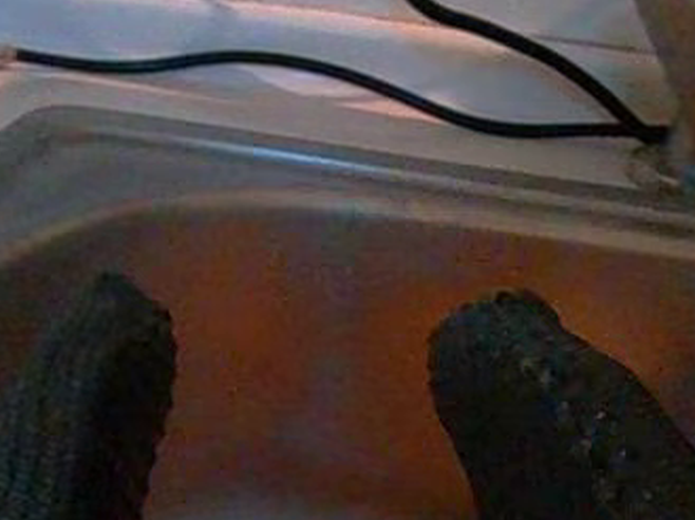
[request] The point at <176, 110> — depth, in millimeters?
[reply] 341 millimeters
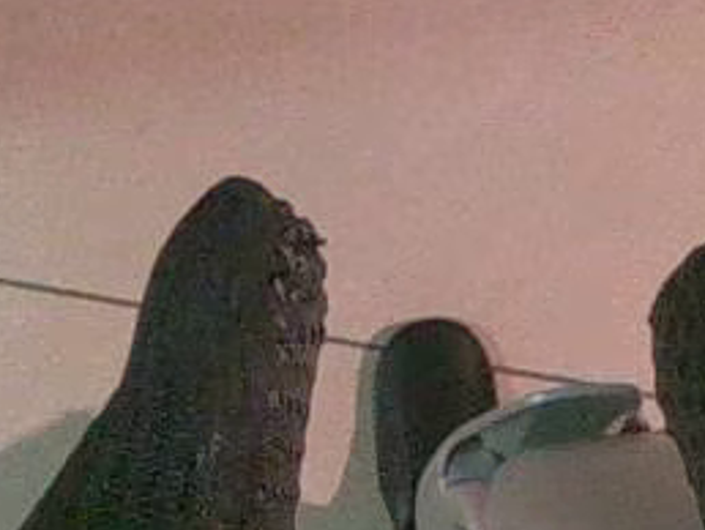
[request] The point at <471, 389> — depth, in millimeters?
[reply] 600 millimeters
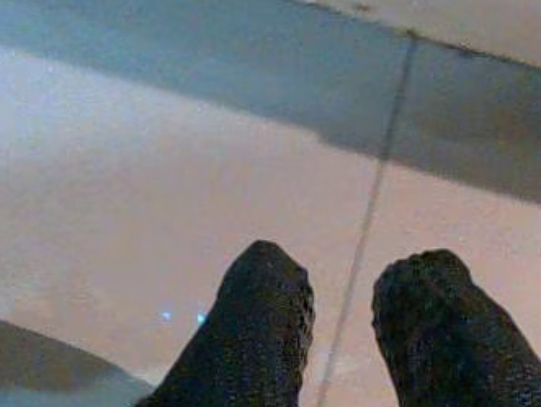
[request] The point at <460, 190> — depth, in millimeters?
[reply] 654 millimeters
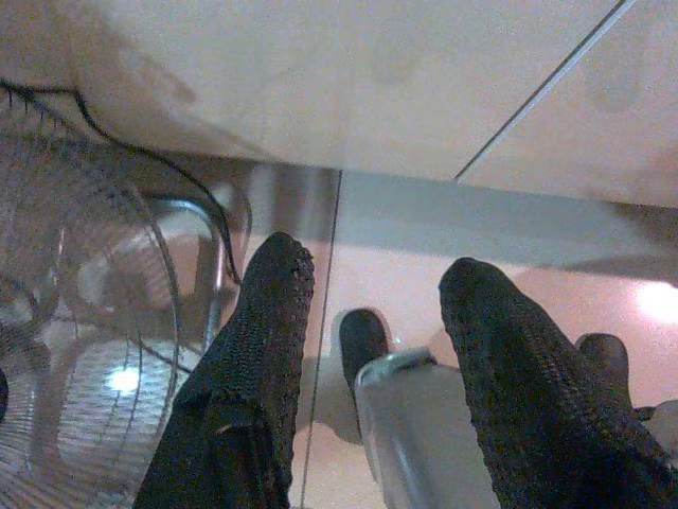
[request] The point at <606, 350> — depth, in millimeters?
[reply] 624 millimeters
